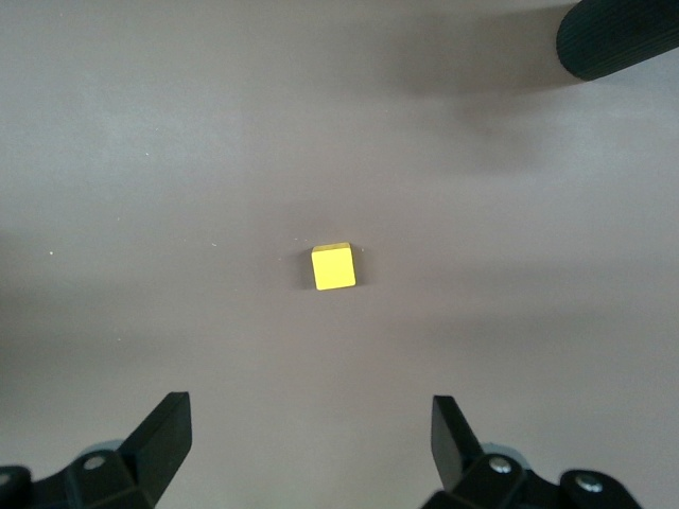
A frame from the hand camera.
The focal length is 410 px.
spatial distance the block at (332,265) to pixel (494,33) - 0.358 metres
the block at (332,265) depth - 0.513 metres
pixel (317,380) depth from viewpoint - 0.595 metres
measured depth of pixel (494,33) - 0.514 metres
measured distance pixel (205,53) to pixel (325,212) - 0.249 metres
